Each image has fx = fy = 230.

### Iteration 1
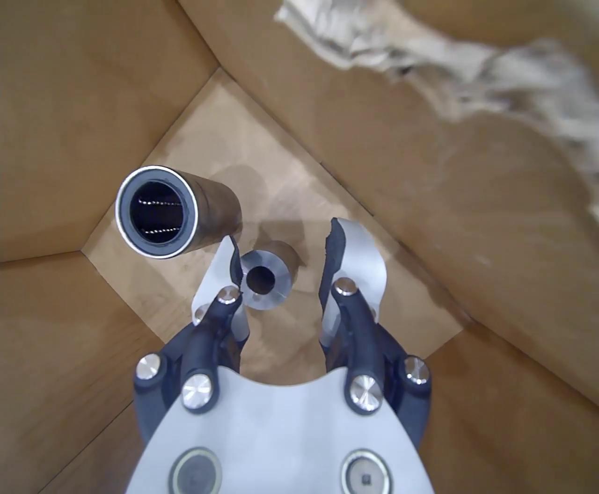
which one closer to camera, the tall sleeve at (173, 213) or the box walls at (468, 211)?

the box walls

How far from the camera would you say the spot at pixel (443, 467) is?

approx. 10.4 cm

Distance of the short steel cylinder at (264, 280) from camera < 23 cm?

yep

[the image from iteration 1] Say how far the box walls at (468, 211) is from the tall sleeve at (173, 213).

approx. 15.8 cm


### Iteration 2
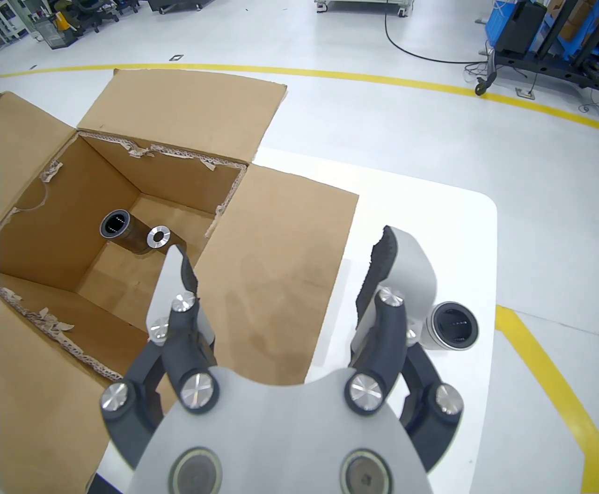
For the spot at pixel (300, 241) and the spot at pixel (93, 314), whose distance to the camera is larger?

the spot at pixel (93, 314)

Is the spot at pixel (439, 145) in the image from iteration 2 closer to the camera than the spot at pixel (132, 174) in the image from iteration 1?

nope

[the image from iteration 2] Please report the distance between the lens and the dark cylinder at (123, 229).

approx. 32.8 cm


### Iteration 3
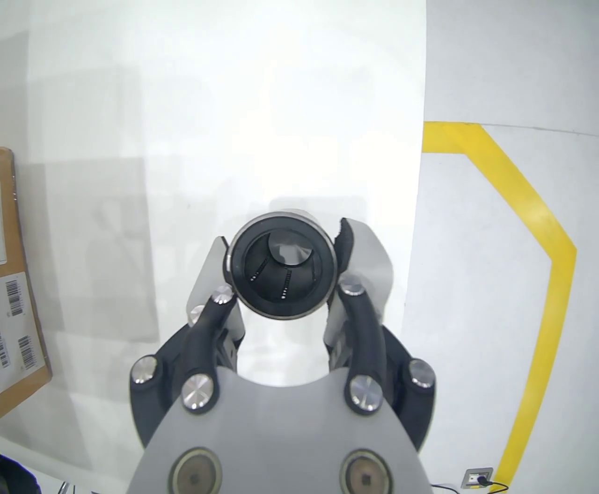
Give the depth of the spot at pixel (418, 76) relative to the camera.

approx. 13.9 cm

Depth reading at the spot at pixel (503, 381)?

approx. 75.7 cm

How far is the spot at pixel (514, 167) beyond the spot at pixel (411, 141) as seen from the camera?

approx. 51.4 cm


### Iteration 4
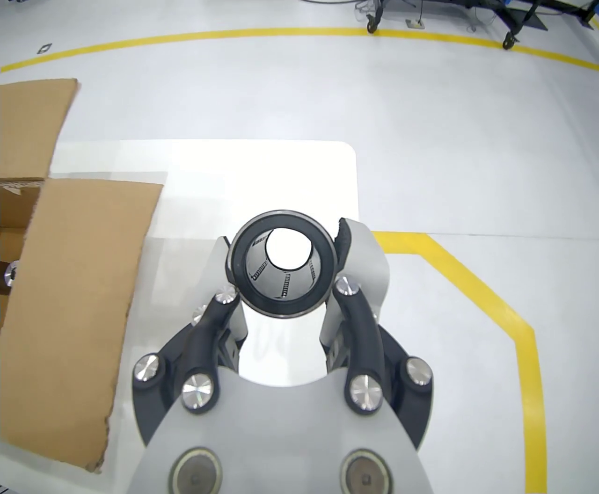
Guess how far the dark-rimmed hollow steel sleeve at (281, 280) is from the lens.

approx. 11.7 cm

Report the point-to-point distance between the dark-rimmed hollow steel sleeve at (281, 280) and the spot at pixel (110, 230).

approx. 16.5 cm

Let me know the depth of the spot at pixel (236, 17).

approx. 153.6 cm

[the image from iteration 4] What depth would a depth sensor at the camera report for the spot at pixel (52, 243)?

approx. 18.2 cm

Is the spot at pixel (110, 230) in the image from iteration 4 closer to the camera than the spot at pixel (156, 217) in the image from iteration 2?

yep


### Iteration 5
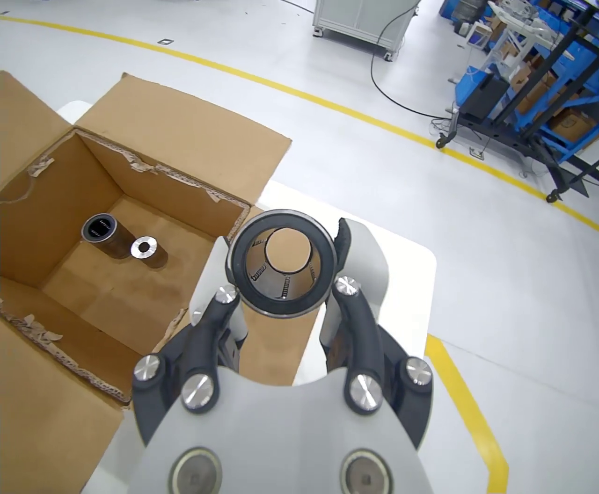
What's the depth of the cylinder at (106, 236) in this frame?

approx. 32.6 cm

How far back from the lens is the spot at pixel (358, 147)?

approx. 155.3 cm

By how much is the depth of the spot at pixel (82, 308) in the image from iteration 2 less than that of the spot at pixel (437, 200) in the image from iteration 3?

40.2 cm

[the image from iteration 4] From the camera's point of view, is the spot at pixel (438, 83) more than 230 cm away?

nope

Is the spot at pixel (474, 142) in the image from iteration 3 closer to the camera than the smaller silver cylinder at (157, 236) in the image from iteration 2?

nope

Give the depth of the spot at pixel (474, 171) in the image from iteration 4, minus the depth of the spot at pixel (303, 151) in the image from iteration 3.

86.7 cm

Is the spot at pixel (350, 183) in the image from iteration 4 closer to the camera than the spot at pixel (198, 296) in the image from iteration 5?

nope

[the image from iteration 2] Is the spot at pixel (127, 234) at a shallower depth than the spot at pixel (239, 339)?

nope

